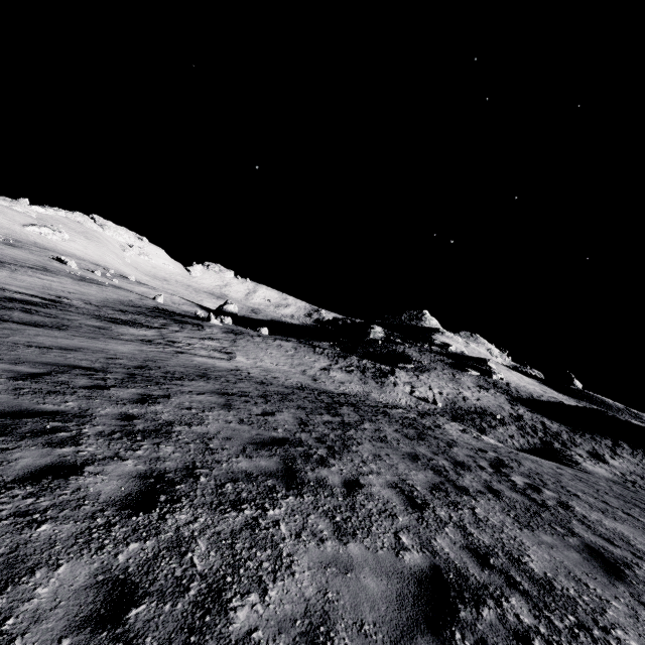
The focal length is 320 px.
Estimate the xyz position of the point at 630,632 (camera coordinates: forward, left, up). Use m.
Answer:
(3.44, -3.28, -3.31)

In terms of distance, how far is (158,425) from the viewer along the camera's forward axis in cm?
577

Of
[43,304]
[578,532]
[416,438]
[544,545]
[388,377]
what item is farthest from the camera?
[388,377]

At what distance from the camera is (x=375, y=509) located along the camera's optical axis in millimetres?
4738

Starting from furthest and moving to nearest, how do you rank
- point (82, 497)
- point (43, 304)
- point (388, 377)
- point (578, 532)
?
point (388, 377) > point (43, 304) > point (578, 532) > point (82, 497)

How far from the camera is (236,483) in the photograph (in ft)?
14.3

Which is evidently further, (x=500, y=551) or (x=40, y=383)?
(x=40, y=383)

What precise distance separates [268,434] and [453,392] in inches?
1069

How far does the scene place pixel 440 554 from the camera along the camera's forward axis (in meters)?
3.96

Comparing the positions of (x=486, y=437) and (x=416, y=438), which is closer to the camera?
(x=416, y=438)

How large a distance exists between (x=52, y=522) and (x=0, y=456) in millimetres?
1452

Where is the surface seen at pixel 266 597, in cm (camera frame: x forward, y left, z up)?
(256, 44, -218)

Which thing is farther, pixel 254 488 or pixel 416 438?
pixel 416 438

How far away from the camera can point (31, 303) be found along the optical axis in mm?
17328

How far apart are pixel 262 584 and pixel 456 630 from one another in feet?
5.61

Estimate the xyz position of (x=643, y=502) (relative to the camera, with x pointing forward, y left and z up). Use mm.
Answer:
(11391, -11337, -6354)

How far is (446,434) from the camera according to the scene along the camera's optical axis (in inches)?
567

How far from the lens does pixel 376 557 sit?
351 cm

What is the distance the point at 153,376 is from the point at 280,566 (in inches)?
331

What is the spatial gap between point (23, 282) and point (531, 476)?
3401cm

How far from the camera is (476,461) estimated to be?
33.6ft

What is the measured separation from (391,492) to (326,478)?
1.20 m

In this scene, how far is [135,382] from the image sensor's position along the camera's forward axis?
8.50m
